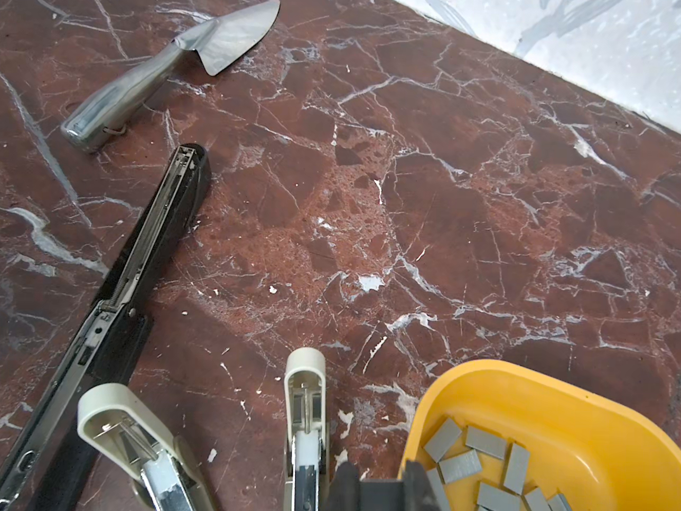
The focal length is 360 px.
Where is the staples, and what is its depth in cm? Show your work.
Pixel: (499, 500)
Opposite edges: (478, 494), (519, 509)
Apparent size = √((519 - 478)² + (509 - 494)²) = 44 px
True size ≈ 2.8 cm
Depth = focal length · true size / apparent size = 360 · 2.8 / 44 = 22.9 cm
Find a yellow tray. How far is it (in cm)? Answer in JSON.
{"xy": [639, 482], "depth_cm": 22.2}
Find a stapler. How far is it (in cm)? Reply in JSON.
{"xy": [140, 261], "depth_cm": 25.3}
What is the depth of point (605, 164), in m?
0.39
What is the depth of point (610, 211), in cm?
36.4
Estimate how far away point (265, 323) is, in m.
0.27
